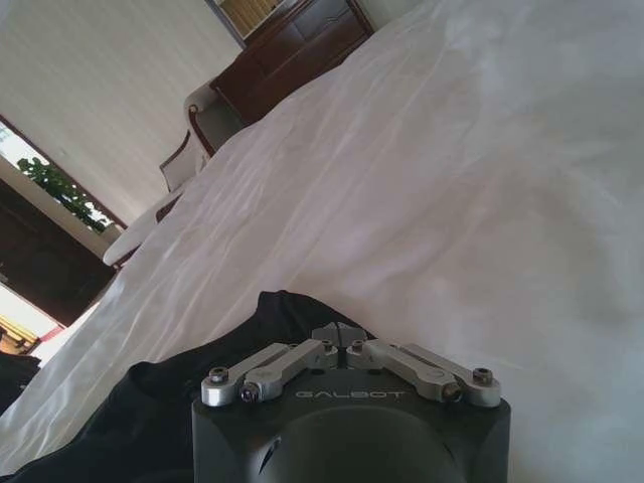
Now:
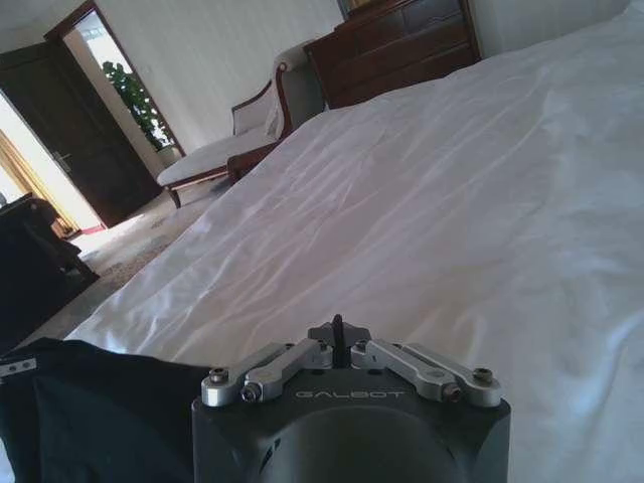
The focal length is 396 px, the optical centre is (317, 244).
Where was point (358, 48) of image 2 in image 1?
[263, 70]
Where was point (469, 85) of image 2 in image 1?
[368, 52]
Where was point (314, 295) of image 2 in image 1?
[227, 326]
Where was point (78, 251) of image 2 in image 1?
[38, 361]
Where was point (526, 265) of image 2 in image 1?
[480, 190]
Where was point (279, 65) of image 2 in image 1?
[189, 109]
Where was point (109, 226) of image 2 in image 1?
[68, 325]
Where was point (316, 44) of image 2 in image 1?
[221, 78]
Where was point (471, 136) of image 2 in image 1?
[379, 90]
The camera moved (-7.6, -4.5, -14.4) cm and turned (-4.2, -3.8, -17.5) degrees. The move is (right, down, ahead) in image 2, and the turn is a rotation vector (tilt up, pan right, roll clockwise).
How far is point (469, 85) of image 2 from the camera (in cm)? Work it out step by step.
Same point in image 1: (368, 52)
Lens distortion: small
With the camera's turn undone = (368, 52) rotated by (4.2, 3.8, 17.5) degrees = (460, 42)
Parallax in y = 42 - 85 = -43 px
Pixels from centre = 42 - 244 = -202 px
Depth = (focal length * move down - pixels from centre * move ahead) / parallax = (396 * (-4.5) - (-202) * (-14.4)) / (-43) = (-1782 - 2908.8) / (-43) = -4690.8 / (-43) = 109.1 cm
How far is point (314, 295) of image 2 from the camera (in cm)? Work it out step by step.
Same point in image 1: (227, 326)
Lens distortion: small
With the camera's turn undone = (227, 326) rotated by (4.2, 3.8, 17.5) degrees = (239, 270)
Parallax in x = 239 - 314 = -75 px
Pixels from centre = 239 - 317 = -78 px
Depth = (focal length * move right - pixels from centre * move ahead) / parallax = (396 * (-7.6) - (-78) * (-14.4)) / (-75) = (-3009.6 - 1123.2) / (-75) = -4132.8 / (-75) = 55.1 cm
